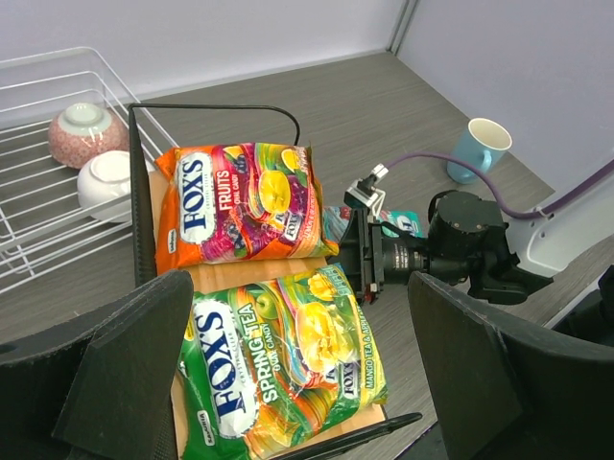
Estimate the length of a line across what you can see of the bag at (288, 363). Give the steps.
Real span ≈ 14.0 cm
Edges: (183, 385), (375, 345)
Span in pixels = √((375 − 183)² + (385 − 345)²) = 196 px
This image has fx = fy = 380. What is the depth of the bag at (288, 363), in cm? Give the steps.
Depth = focal length × real span ÷ span in pixels = 380 × 14.0 ÷ 196 = 27.1 cm
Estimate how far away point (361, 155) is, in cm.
71.0
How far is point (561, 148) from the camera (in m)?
0.756
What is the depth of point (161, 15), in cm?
62.7
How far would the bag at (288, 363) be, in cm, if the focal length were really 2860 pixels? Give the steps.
Depth = focal length × real span ÷ span in pixels = 2860 × 14.0 ÷ 196 = 204.3 cm
